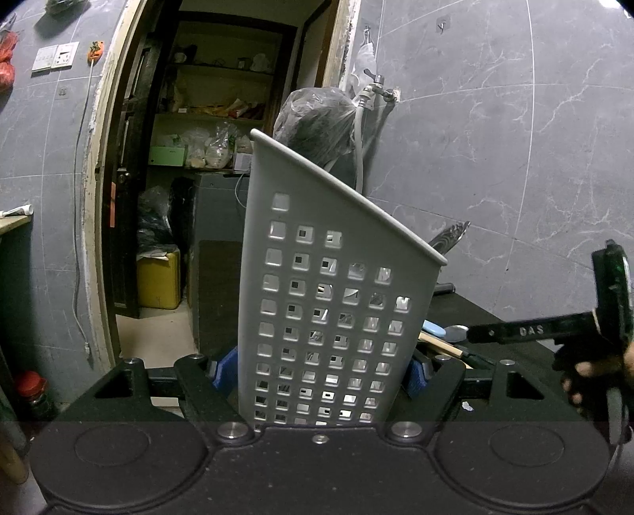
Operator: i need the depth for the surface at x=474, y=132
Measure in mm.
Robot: Somewhere near 498 mm.
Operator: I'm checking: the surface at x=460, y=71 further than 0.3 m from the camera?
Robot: Yep.
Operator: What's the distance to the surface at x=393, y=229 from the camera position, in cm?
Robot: Approximately 9.4 cm.
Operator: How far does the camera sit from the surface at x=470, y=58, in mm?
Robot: The depth is 465 mm.
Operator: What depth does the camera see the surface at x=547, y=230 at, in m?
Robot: I'd estimate 0.372 m.
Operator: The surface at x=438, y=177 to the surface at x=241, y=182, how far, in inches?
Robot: About 32.1 in apart.
